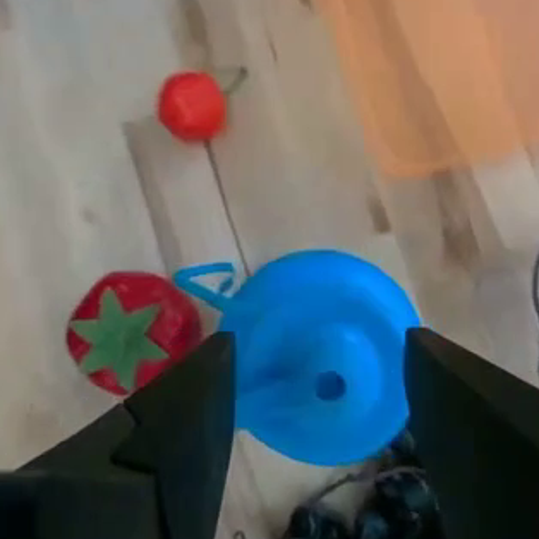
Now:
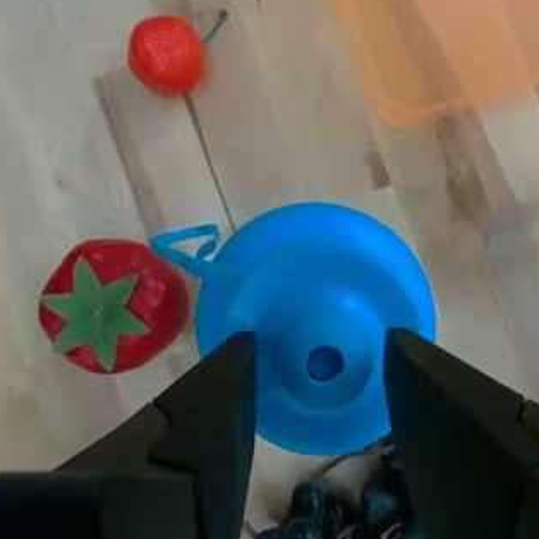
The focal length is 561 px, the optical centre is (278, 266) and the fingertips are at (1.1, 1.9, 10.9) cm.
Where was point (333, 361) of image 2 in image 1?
[337, 384]
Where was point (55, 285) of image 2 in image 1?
[83, 312]
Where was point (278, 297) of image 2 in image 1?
[291, 333]
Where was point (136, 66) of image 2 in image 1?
[164, 117]
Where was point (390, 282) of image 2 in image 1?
[387, 323]
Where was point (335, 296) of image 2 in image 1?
[339, 332]
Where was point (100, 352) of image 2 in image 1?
[121, 375]
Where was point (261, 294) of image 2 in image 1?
[275, 330]
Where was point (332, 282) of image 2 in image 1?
[337, 321]
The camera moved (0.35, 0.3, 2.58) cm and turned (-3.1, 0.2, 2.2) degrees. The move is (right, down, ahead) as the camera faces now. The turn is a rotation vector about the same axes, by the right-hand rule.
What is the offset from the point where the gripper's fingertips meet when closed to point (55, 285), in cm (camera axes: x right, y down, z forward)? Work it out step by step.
Same point in image 1: (83, 312)
Lens distortion: small
Corrected for the turn = (83, 312) rotated by (3.1, -0.2, -2.2) degrees = (83, 289)
Disparity in x = 83 - 55 = 28 px
Pixels from centre = 83 - 278 = -195 px
Depth = (focal length * move right - pixels from centre * move ahead) / disparity = (561 * 0.35 - (-195) * 2.58) / 28 = (196.35 - (-503.1)) / 28 = 699.45 / 28 = 25.0 cm
Right of the camera = (x - centre x) * depth / focal length = (55 - 278) * 25.0 / 561 = -9.9 cm
Down from the camera = (y - centre y) * depth / focal length = (285 - 266) * 25.0 / 561 = 0.8 cm
Offset = (right, down, depth) - fingertips = (-9.9, 0.8, 25.0) - (1.1, 1.9, 10.9) = (-11.0, -1.1, 14.1) cm
Between the fingers? no
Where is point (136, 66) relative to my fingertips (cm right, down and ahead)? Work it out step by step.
Same point in image 1: (164, 117)
Lens distortion: small, but the point shifts too little to triangulate reliably
Depth: about 27.2 cm
Right of the camera = (x - centre x) * depth / focal length = (136 - 278) * 27.2 / 561 = -6.9 cm
Down from the camera = (y - centre y) * depth / focal length = (66 - 266) * 27.2 / 561 = -9.7 cm
Offset = (right, down, depth) - fingertips = (-6.9, -9.7, 27.2) - (1.1, 1.9, 10.9) = (-8.0, -11.6, 16.3) cm
Between the fingers? no
